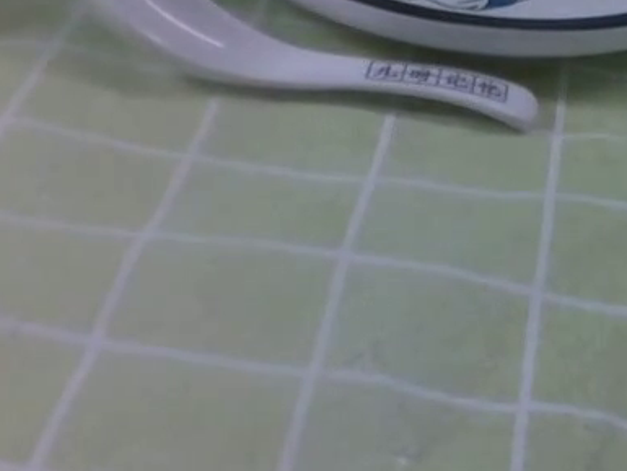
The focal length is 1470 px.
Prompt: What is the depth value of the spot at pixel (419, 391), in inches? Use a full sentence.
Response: Along the camera's viewing axis, the spot at pixel (419, 391) is 13.1 in out.

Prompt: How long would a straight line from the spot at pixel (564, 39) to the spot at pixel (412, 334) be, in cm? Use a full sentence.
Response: The straight-line distance between the spot at pixel (564, 39) and the spot at pixel (412, 334) is 12.2 cm.

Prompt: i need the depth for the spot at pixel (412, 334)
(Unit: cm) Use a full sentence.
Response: Relative to the camera, the spot at pixel (412, 334) sits at a depth of 34.9 cm.

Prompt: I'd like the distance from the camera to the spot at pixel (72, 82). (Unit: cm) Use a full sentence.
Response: The distance between the lens and the spot at pixel (72, 82) is 43.2 cm.

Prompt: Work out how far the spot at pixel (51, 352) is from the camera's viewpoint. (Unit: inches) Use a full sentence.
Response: The spot at pixel (51, 352) lies at roughly 13.4 in from the camera.

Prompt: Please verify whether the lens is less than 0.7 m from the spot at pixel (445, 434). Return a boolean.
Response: true

